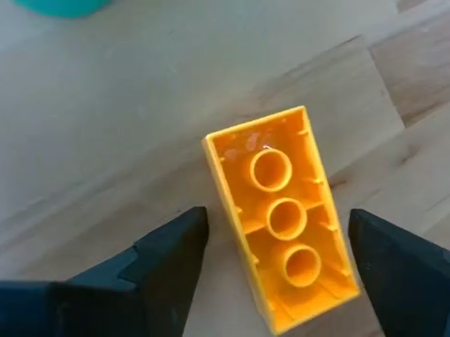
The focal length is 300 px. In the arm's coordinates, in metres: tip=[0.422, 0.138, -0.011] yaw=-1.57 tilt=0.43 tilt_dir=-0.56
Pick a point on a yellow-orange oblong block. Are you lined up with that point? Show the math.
Yellow-orange oblong block: at (282, 229)
Spot straight below the gripper: (282, 224)
Error right in the picture ≈ -0.005 m
Error up in the picture ≈ 0.001 m
Picture right, in the arm's axes = (cos(yaw), sin(yaw)) = (cos(-1.57), sin(-1.57)) = (0.001, -1.000)
Picture up, in the arm's axes = (-sin(yaw), cos(yaw)) = (1.000, 0.001)
Move = error right * picture right + error up * picture up = -0.005 * (0.001, -1.000) + 0.001 * (1.000, 0.001) = (0.001, 0.005) m
Goal = tip + move = (0.422, 0.138) + (0.001, 0.005) = (0.423, 0.143) m
Length of the move = sqrt(0.001^2 + 0.005^2) = 0.005 m
Lined up (within 0.02 m)? 0.005 < 0.02, so yes
